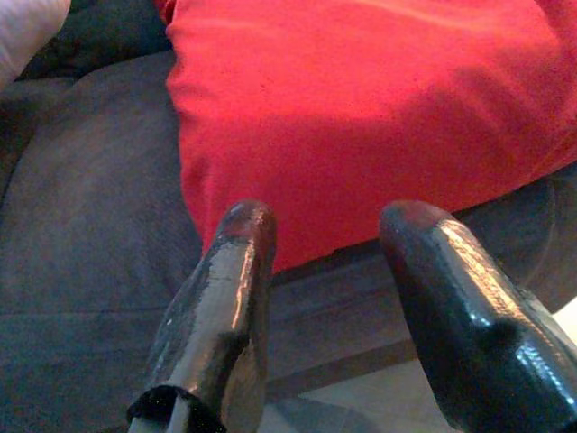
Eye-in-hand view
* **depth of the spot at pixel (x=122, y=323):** 11 inches
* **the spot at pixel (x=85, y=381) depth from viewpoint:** 12 inches
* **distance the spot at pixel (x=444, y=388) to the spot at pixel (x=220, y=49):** 11 inches
